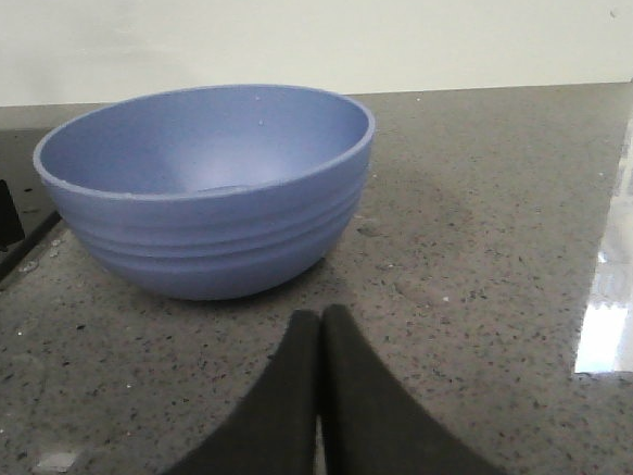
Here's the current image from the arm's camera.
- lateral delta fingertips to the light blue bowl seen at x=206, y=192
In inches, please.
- 1.6 in to the left.
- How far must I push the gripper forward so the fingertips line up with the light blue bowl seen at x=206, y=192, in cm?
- Approximately 7.3 cm.
